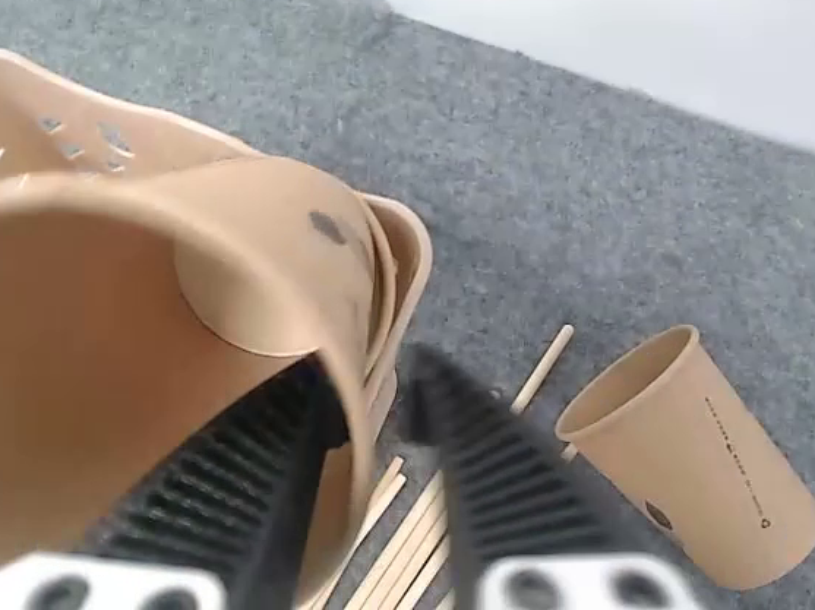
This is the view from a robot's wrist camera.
Prompt: Can you estimate how wide the tan paper cup at pixel (660, 423) actually is, in cm?
Response: 5.7

